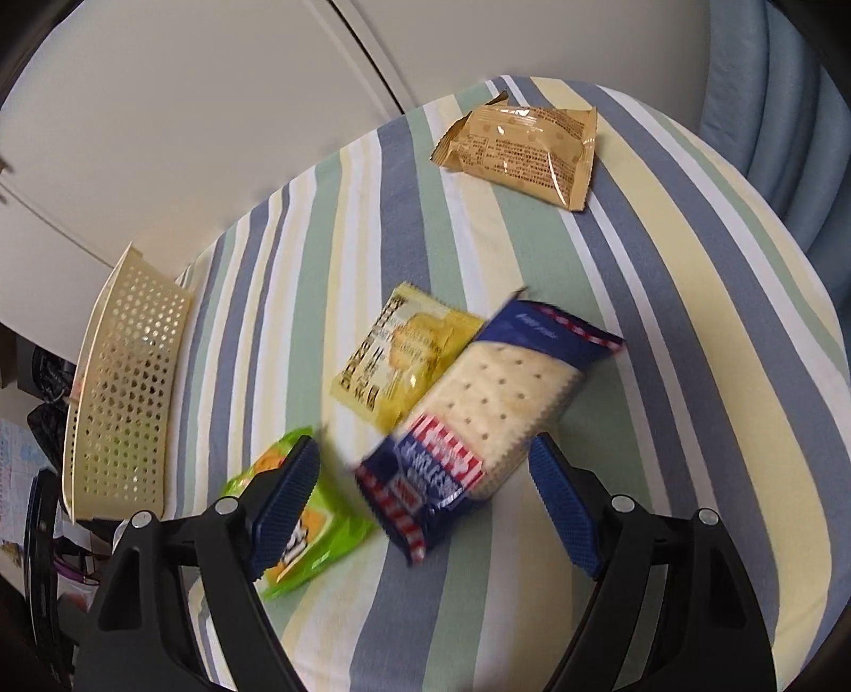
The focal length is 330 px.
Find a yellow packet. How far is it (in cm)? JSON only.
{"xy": [405, 354], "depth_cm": 15.3}
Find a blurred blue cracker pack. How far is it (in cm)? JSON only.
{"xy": [479, 421], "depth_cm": 11.8}
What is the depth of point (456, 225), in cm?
18.5
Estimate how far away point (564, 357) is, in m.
0.12
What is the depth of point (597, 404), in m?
0.12
